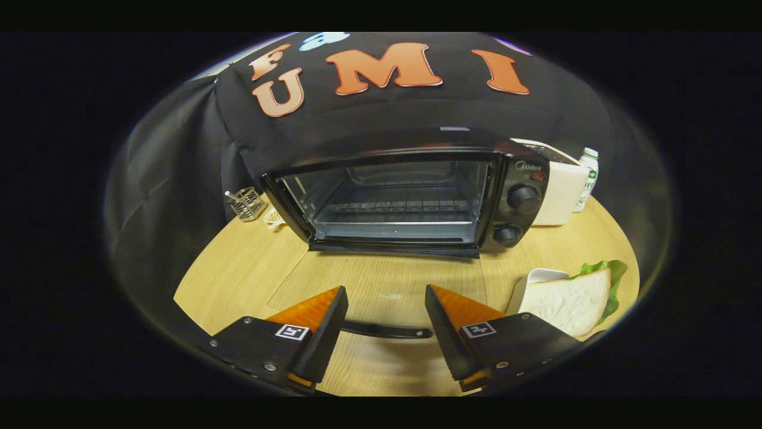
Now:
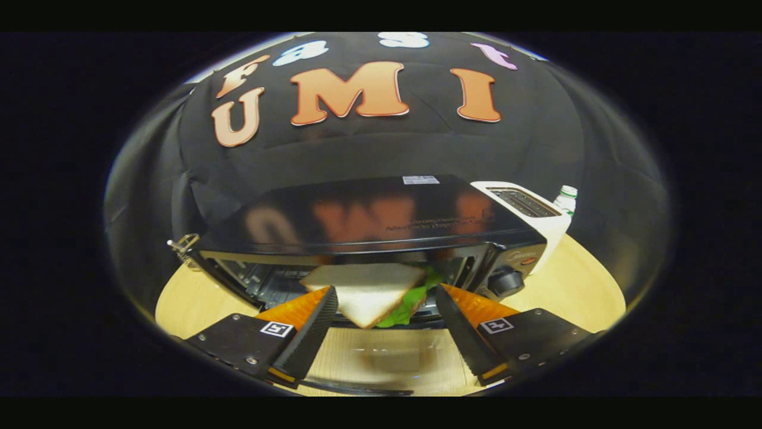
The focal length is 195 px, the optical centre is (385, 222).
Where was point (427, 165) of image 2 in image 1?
[464, 127]
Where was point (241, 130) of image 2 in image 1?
[288, 102]
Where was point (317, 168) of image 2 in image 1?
[364, 130]
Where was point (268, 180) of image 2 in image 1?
[318, 143]
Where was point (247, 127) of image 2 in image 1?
[293, 99]
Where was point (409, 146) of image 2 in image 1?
[447, 111]
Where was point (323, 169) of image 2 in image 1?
[369, 131]
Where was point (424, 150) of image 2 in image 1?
[461, 114]
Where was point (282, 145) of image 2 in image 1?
[330, 112]
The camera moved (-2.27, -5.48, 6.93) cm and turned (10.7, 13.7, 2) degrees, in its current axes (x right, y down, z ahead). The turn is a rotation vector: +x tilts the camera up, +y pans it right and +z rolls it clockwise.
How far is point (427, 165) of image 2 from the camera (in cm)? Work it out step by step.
Same point in image 1: (464, 127)
Lens distortion: too large to triangulate
Depth ≈ 63.4 cm
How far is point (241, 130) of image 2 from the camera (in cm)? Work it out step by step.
Same point in image 1: (288, 102)
Lens distortion: too large to triangulate
Depth ≈ 52.7 cm
